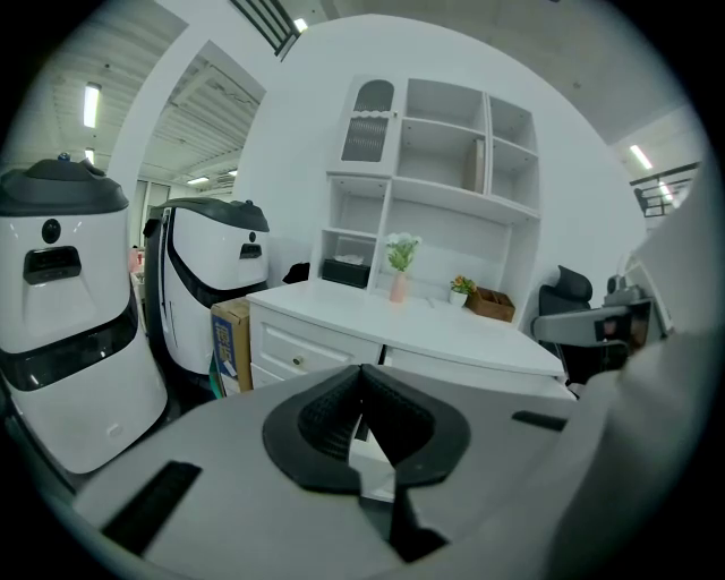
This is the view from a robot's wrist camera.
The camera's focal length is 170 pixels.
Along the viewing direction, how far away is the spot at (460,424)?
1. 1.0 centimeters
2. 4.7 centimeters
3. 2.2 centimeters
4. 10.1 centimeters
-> 2
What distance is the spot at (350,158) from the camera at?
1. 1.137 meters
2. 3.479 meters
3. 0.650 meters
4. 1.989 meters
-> 3
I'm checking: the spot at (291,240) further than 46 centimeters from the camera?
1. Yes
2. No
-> 1
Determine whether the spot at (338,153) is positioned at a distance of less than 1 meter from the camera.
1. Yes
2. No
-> 1
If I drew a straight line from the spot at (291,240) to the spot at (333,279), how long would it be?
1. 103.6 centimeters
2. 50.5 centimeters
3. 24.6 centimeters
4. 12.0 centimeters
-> 2
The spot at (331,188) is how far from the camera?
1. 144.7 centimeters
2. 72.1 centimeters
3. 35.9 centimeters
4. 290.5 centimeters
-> 2
